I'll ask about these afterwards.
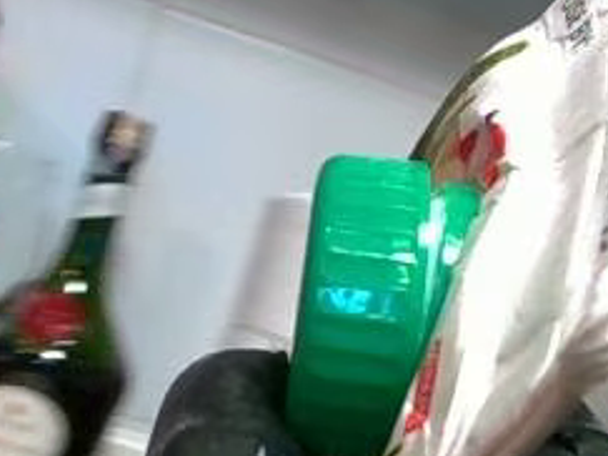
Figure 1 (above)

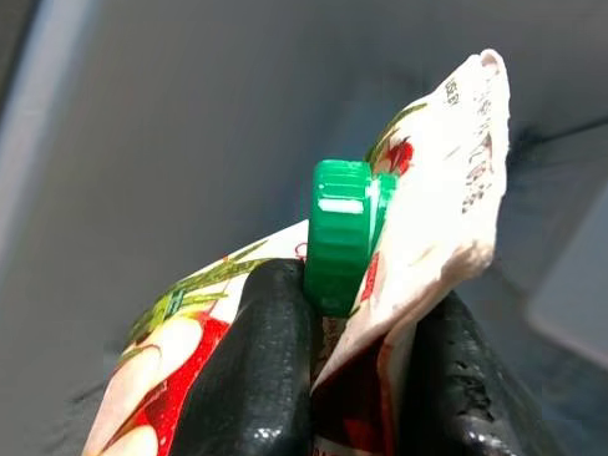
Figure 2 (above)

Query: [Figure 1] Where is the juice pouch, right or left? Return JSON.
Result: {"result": "right"}
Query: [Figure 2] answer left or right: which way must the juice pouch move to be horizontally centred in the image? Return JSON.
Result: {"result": "right"}
